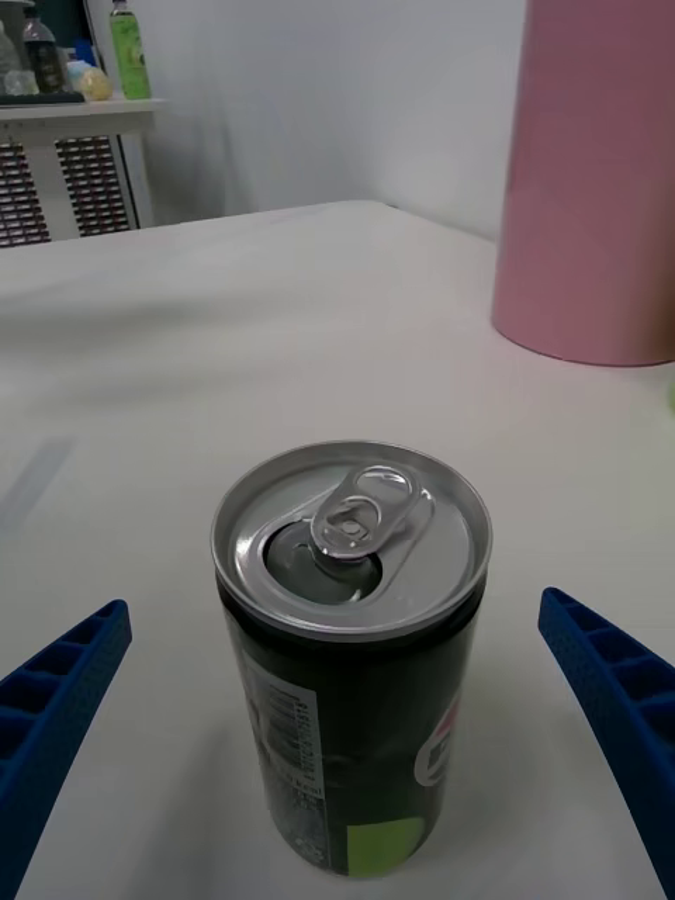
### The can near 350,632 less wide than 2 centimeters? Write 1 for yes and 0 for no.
0

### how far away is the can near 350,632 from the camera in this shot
8.6 centimeters from the camera.

